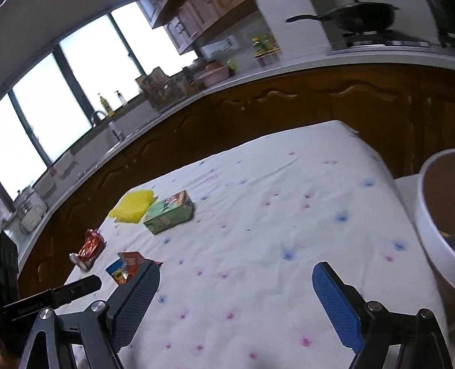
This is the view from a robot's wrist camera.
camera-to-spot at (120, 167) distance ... 1249 millimeters.
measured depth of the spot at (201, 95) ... 1401 millimeters.
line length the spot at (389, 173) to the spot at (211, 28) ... 1618 millimeters.
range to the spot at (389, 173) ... 232 millimeters.
